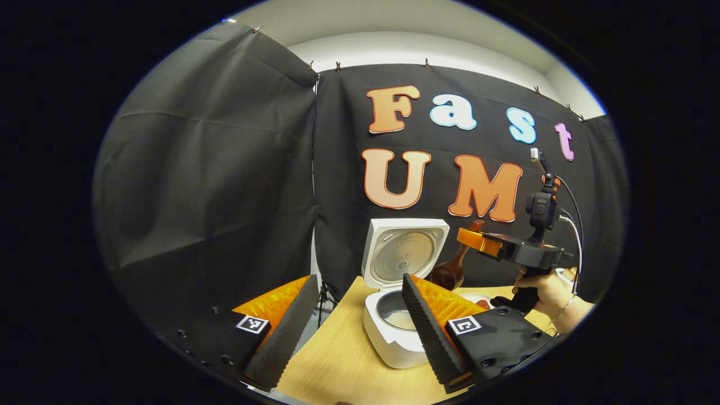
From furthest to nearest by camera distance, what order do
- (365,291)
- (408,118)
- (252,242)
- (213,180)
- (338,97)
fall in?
(338,97) → (408,118) → (365,291) → (252,242) → (213,180)

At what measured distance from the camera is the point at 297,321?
92 millimetres

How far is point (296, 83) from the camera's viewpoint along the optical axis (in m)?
0.709

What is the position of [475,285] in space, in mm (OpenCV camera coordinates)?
(630, 502, 744)

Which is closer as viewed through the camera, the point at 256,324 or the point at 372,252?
the point at 256,324

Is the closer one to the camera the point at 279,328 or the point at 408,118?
the point at 279,328

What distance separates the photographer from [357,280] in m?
0.791

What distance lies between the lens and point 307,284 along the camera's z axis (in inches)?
5.20

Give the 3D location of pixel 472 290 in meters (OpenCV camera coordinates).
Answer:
(0.546, 0.474, 0.656)

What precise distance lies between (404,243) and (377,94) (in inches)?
34.43

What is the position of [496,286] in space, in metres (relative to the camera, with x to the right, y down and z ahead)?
(0.775, 0.524, 0.701)

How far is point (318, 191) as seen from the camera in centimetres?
97.2

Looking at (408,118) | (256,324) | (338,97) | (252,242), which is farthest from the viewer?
(338,97)

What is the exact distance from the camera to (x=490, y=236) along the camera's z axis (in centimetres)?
27.8

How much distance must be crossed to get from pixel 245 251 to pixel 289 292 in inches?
22.92

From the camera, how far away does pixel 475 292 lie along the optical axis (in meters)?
0.596

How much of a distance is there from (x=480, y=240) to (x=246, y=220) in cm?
70.5

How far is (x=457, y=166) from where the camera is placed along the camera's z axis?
73.4 cm

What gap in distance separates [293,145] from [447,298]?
34.57 inches

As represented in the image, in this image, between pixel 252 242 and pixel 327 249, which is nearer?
pixel 252 242

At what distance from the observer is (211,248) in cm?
40.9

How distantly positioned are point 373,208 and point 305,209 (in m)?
0.353

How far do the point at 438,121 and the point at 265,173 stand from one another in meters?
0.831
